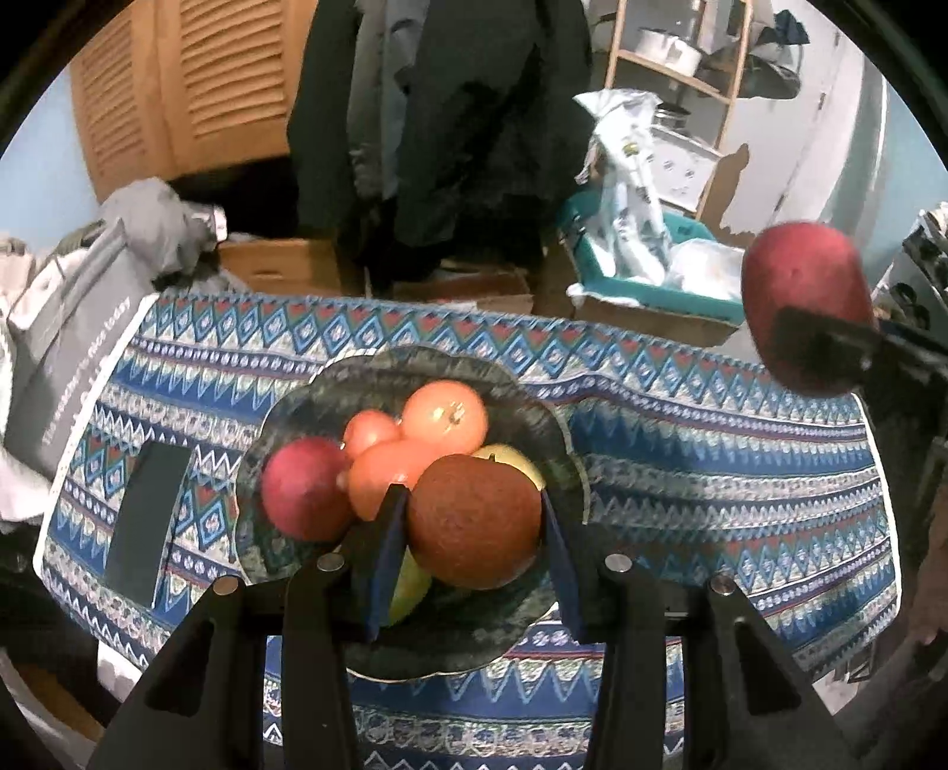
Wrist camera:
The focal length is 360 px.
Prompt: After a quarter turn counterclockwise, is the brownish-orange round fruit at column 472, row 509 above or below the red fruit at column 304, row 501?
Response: above

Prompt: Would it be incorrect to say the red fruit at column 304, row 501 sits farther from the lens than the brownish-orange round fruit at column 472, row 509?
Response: no

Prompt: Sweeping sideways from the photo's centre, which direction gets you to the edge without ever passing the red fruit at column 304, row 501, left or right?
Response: right

